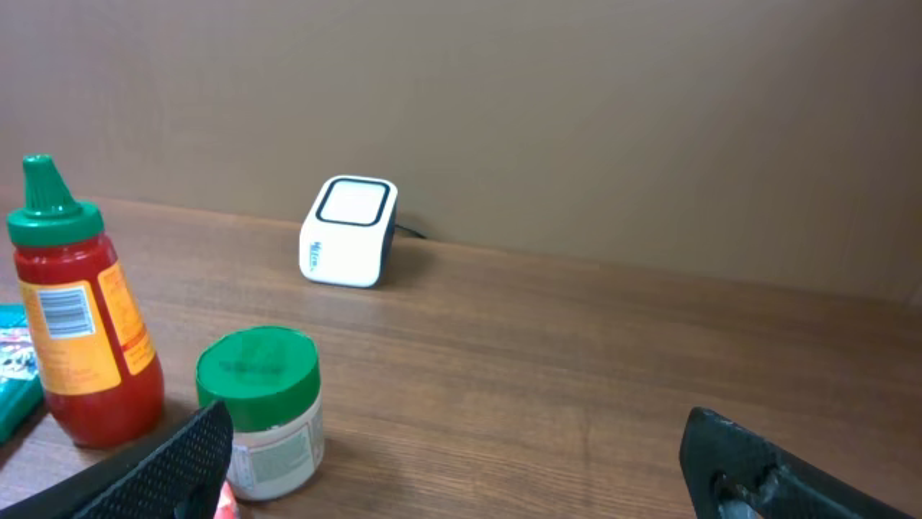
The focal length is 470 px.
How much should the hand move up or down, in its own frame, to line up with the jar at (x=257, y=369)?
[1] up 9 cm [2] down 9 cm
2

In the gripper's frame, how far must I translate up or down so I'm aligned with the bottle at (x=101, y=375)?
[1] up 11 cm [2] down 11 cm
2

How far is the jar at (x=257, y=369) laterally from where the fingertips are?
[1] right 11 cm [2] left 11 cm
2

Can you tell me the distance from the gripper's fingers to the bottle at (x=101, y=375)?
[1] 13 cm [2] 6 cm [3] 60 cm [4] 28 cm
4

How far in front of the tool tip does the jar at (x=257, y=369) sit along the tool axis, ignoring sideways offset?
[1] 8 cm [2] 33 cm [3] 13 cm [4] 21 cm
3

